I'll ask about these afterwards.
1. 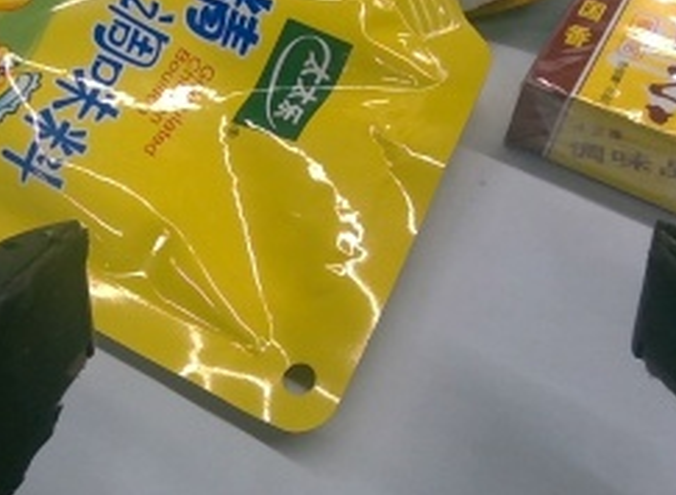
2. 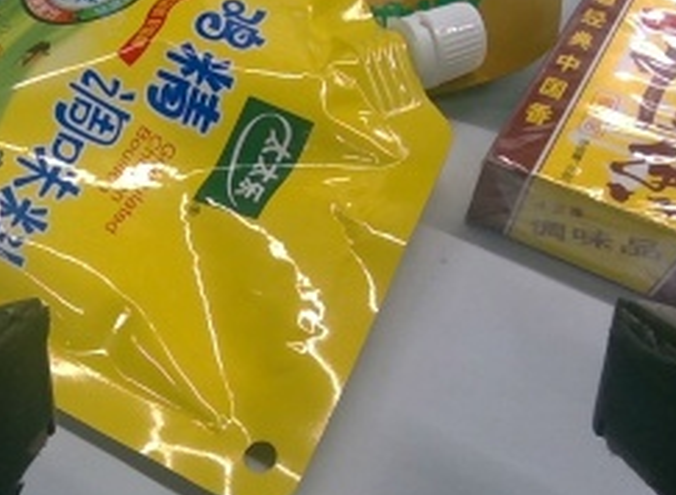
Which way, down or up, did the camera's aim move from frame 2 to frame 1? down
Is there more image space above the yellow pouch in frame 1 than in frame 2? no
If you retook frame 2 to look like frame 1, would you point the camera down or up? down
